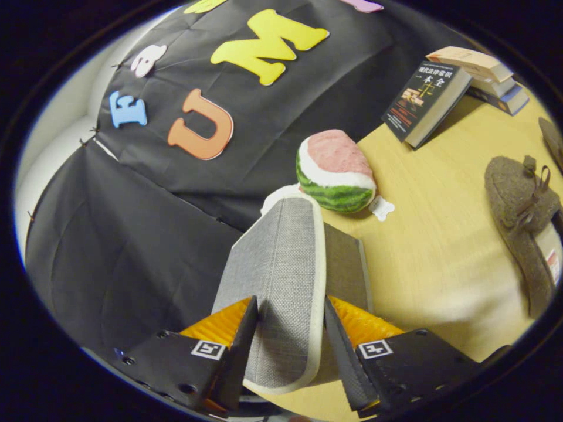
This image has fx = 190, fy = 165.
Tell me the distance between the camera and point column 230, row 207. Tell me briefly. The scene depth at point column 230, row 207 is 941 mm.
Report the depth value at point column 373, row 122. Answer in a sentence. The z-distance from the camera to point column 373, row 122 is 537 mm.
Which one is less deep in the scene, point column 392, row 113 or point column 220, row 147? Answer in a sentence. Comparing how far point column 392, row 113 and point column 220, row 147 are from the camera, the nearer is point column 392, row 113.
Pick the nearer of point column 421, row 227 and point column 237, row 134. Answer in a sentence. Of point column 421, row 227 and point column 237, row 134, the lower depth value goes to point column 421, row 227.
Could you estimate how far point column 448, row 275 is from the camera? Answer in a sentence. Looking through the camera, point column 448, row 275 is about 137 mm away.
Please give distance of point column 448, row 275 from point column 220, row 147. Answer in a sentence. Measured in 3D, the distance from point column 448, row 275 to point column 220, row 147 is 832 mm.
